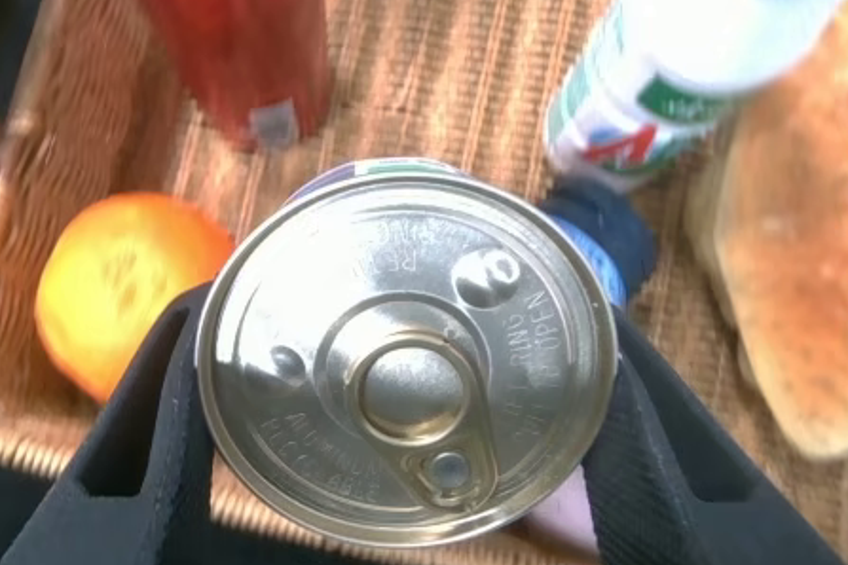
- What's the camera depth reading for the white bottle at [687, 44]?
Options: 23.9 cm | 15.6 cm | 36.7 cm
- 15.6 cm
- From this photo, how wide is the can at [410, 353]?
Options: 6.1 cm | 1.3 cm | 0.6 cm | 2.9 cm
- 6.1 cm
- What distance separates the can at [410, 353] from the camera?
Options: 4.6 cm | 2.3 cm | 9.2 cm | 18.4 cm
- 9.2 cm
